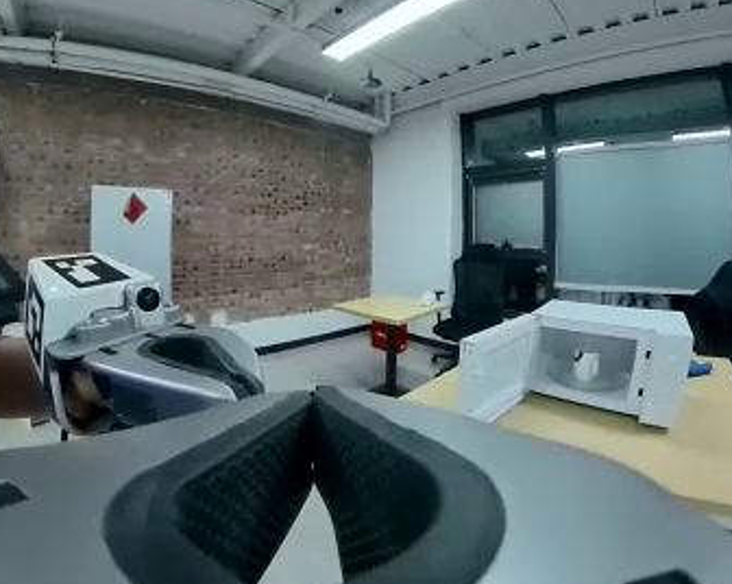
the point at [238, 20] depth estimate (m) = 1.92
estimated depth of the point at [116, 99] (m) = 1.94
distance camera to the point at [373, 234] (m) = 4.27
